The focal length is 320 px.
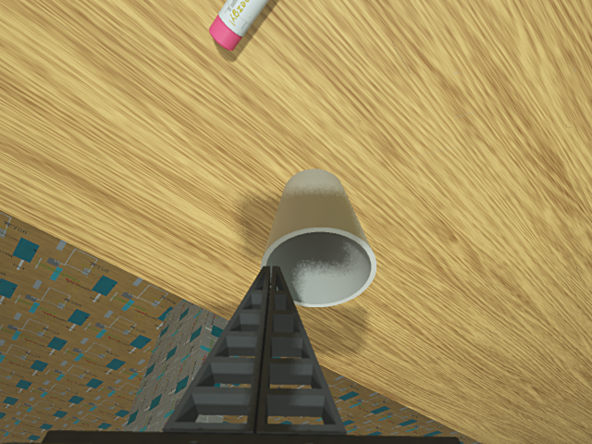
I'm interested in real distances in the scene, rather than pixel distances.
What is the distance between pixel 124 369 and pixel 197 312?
1.20 meters

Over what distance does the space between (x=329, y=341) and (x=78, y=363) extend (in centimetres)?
240.3

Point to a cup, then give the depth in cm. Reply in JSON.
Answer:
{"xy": [319, 255], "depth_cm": 23.5}

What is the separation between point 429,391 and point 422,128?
400 mm

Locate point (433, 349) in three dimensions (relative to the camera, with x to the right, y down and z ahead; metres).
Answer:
(0.164, 0.152, 0.387)

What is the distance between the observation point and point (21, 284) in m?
1.63

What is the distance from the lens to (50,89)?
0.663 feet

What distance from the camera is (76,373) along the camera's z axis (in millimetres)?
2204

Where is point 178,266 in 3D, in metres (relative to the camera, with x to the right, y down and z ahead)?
(-0.109, 0.042, 0.301)

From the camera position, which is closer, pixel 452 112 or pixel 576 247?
pixel 452 112

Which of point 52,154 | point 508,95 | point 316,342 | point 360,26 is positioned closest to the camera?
point 360,26

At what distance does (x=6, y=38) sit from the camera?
0.606 ft

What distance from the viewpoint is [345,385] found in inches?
89.93

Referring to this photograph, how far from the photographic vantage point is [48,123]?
216mm

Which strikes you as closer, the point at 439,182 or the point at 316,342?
the point at 439,182

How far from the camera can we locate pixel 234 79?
0.20 m

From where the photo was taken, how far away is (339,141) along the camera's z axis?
222 mm

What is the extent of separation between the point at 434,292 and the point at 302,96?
0.23m
